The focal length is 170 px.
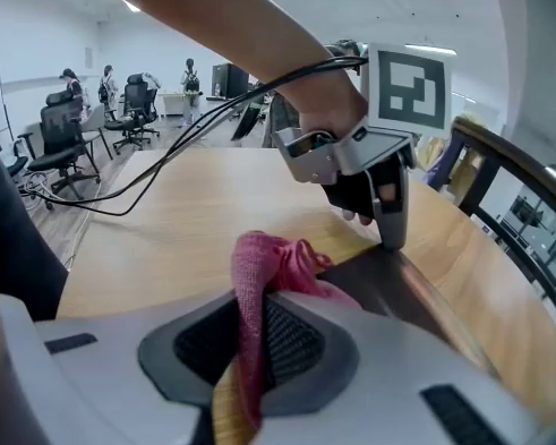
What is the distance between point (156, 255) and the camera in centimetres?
12.0

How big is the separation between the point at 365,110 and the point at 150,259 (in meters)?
0.221

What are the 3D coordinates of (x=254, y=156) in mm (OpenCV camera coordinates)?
(-45, -130, 319)

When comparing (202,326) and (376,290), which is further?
(376,290)

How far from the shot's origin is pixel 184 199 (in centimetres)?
17.9

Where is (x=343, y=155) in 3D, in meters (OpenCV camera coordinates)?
(0.052, -0.051, 0.125)

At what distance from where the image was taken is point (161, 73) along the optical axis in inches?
92.21

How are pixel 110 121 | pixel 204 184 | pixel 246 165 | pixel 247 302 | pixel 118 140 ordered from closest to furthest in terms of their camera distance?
pixel 247 302 → pixel 204 184 → pixel 246 165 → pixel 110 121 → pixel 118 140

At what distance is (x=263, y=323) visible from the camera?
9.4 centimetres

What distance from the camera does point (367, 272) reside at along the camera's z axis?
15.8cm

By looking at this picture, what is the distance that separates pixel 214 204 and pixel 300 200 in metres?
0.112

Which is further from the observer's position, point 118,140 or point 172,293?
point 118,140

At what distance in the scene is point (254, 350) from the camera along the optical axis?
0.088m

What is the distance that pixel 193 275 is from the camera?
0.118 metres

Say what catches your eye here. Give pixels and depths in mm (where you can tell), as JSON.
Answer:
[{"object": "cloth", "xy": [271, 265], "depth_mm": 105}, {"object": "black cable", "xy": [164, 159]}]

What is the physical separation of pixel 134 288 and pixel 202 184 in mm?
156

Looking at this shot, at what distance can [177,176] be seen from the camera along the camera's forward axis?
0.214m

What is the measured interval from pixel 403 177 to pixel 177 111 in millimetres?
4508
